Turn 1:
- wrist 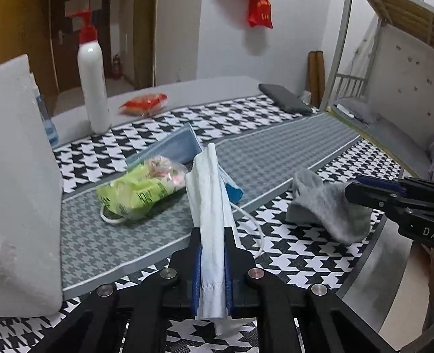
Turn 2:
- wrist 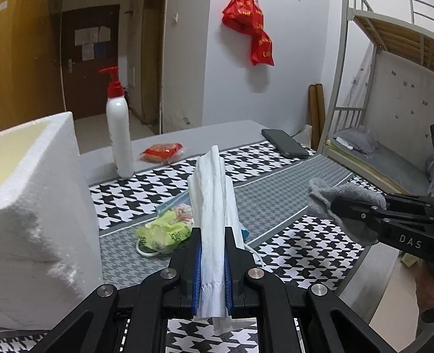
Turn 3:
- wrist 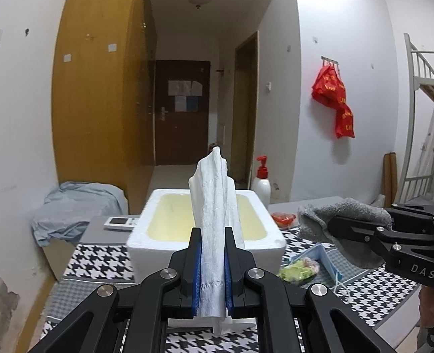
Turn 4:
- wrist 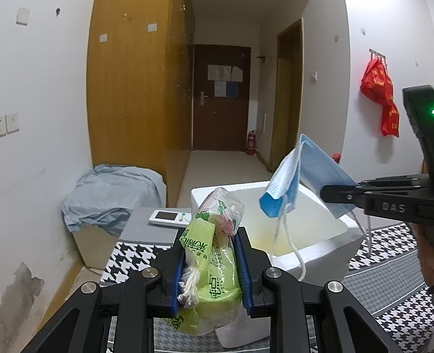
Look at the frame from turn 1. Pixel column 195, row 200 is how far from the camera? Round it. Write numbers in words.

Six inches.

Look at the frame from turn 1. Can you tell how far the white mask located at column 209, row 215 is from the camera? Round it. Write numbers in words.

Four inches.

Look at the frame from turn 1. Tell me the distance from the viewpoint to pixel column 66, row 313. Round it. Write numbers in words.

Four inches.

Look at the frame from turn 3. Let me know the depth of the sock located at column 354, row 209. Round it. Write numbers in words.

Six inches.

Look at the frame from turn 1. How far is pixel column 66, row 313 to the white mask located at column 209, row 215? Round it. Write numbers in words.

Six inches.

